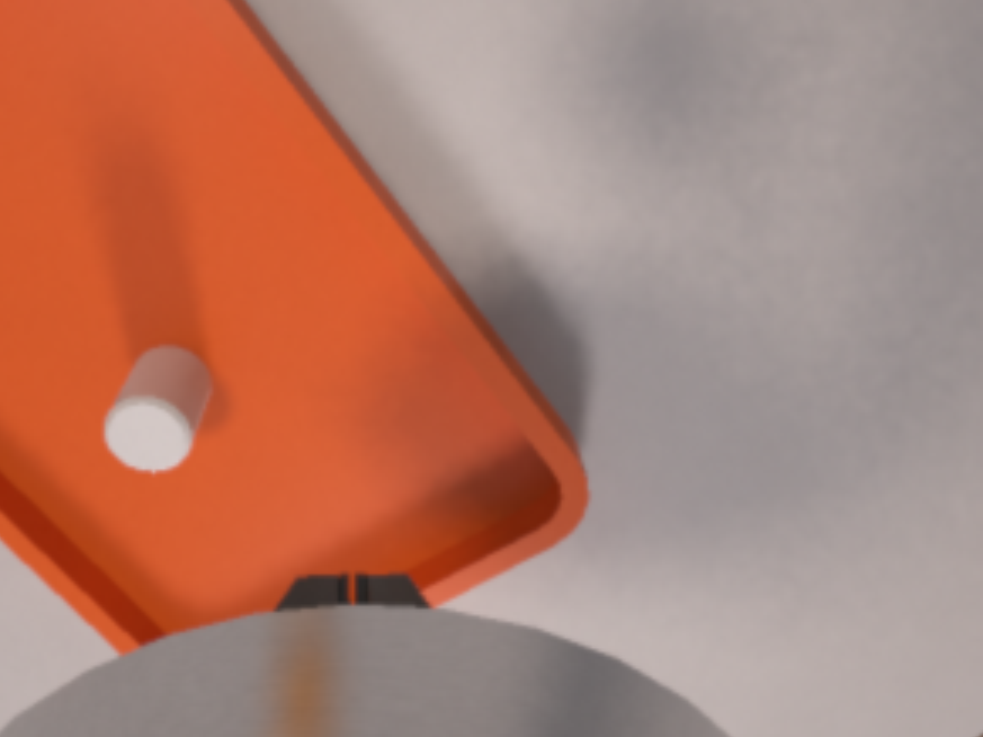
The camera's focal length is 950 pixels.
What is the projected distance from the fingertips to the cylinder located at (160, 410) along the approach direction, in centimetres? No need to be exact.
~9 centimetres
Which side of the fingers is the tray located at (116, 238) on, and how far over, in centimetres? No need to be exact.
left by 6 centimetres
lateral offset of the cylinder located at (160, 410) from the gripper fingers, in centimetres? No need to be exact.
left by 5 centimetres
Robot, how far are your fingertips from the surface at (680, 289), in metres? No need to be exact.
~0.14 metres
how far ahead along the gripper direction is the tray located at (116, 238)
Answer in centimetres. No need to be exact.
~12 centimetres
